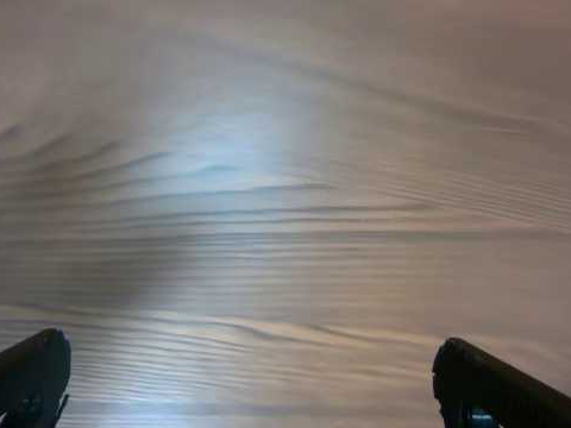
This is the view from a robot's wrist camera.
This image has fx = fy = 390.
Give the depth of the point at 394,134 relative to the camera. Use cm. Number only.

31.1

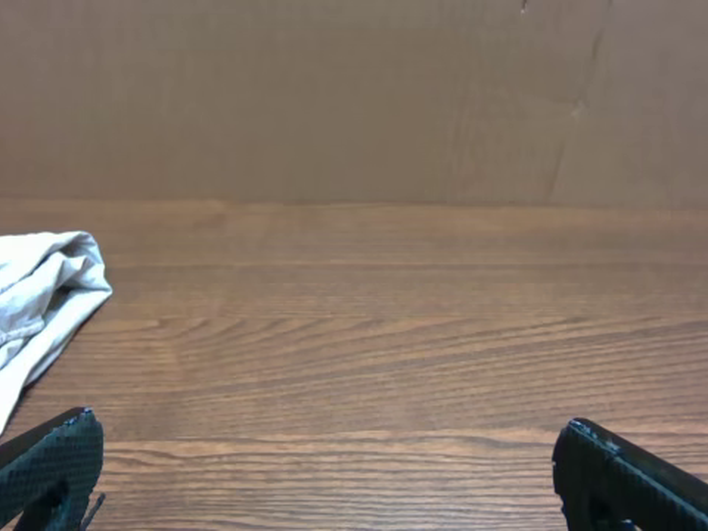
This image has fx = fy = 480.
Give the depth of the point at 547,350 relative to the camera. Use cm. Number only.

38.9

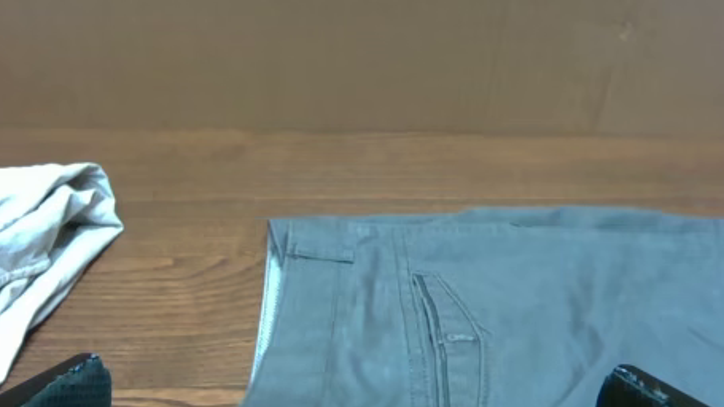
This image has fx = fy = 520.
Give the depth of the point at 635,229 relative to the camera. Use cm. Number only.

44.2

